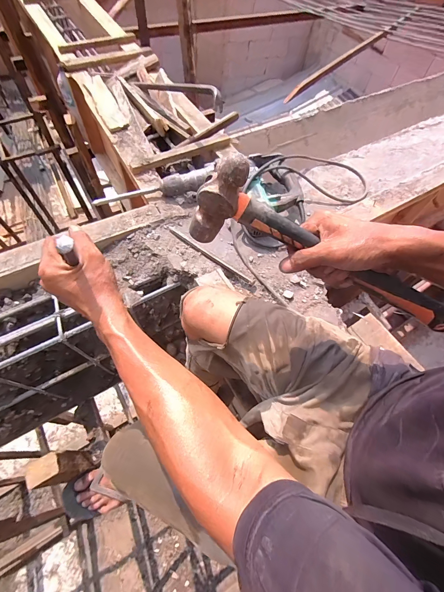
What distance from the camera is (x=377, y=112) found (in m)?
1.233

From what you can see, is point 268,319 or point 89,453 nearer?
point 268,319

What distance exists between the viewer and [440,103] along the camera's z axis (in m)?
1.358

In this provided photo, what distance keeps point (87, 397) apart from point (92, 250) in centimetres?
67.3

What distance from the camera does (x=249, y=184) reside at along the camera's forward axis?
0.714 m

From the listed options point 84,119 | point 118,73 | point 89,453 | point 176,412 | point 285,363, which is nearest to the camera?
point 176,412

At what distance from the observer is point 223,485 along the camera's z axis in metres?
0.229

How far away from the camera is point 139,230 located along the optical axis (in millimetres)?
704

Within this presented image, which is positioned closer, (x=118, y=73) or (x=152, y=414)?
(x=152, y=414)

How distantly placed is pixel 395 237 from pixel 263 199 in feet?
1.489

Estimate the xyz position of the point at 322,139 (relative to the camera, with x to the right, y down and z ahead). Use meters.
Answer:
(0.417, -0.650, 1.146)

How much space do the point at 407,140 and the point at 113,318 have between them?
1.165m

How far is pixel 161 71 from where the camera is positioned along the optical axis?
0.962 meters

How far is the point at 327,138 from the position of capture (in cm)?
116.2

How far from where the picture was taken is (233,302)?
490 millimetres

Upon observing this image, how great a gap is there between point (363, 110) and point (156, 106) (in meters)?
0.894

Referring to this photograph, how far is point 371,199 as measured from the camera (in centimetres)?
79.3

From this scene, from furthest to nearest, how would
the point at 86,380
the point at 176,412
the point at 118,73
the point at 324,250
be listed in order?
the point at 118,73, the point at 86,380, the point at 324,250, the point at 176,412

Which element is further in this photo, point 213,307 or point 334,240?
point 213,307

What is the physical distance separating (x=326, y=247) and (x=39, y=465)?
2.341 feet

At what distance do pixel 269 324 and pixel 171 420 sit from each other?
0.250 metres

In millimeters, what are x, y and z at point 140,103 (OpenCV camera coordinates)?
(-281, -666, 953)

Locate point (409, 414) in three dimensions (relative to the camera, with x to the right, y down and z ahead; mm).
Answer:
(200, 127, 295)
